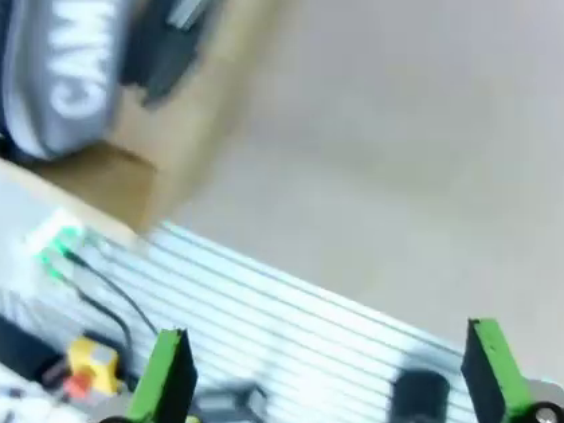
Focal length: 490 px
Query: Of the two, the spot at (129,257) and the spot at (137,375), which one is farther back?
Result: spot at (137,375)
Query: Depth reading at the spot at (402,341)? [inches] Leave out the unit.
Result: 22.3
Query: What distance separates the spot at (418,70) from the camera? [inches] Leave out the unit.
Result: 10.5
